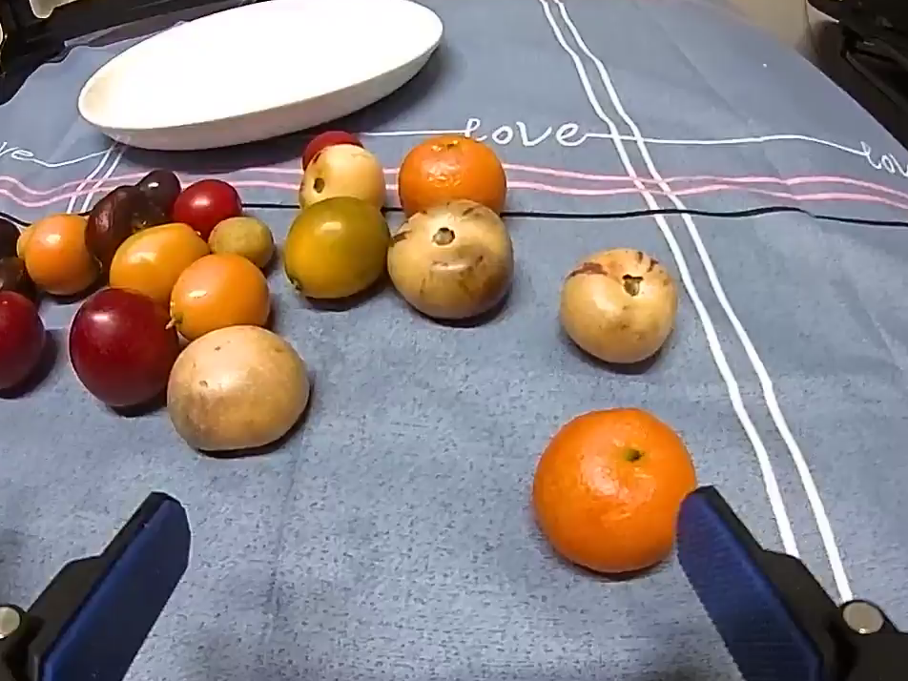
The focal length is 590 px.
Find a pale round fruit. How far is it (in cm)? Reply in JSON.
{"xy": [238, 387], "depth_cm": 16.2}
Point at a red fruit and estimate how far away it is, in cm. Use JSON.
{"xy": [121, 344], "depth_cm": 17.2}
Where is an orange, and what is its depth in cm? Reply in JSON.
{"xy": [614, 478], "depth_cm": 13.1}
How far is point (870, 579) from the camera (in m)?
0.12
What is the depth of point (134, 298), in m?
0.18
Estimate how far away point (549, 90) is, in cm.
33.5
